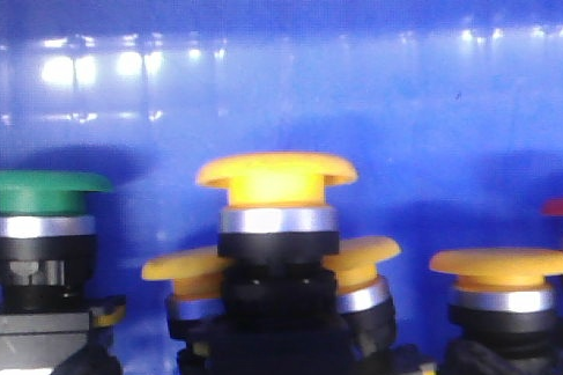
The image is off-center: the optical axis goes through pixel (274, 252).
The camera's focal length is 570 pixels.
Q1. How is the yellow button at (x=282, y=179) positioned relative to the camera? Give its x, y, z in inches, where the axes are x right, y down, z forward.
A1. (0.1, -0.6, 5.1)

